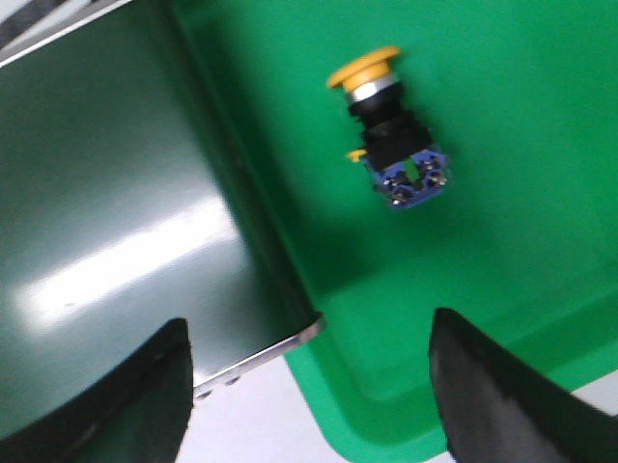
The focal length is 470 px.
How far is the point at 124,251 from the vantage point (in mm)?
199

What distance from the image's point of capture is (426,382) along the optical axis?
26.1 cm

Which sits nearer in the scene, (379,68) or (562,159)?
(379,68)

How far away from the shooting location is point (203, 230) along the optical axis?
199mm

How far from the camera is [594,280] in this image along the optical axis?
258mm

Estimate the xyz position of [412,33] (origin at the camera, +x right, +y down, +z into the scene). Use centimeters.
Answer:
(5.3, -10.0, 25.3)

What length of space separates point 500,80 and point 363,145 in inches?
3.14

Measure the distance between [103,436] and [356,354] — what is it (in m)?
0.20

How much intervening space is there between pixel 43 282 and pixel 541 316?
0.804 ft

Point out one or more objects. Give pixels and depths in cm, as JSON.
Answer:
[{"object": "button", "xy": [392, 129], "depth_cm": 22.9}, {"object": "green bin", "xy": [541, 241], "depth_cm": 25.8}]

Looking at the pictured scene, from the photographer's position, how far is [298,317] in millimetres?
198

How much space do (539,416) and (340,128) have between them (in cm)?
20.3

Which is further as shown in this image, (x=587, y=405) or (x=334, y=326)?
(x=334, y=326)

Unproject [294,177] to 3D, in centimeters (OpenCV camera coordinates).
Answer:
(-1.0, -2.4, 25.9)

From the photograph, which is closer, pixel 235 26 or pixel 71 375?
pixel 71 375

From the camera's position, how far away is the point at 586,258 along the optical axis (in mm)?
258

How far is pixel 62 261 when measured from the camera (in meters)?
0.20

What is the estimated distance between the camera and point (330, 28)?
10.03 inches
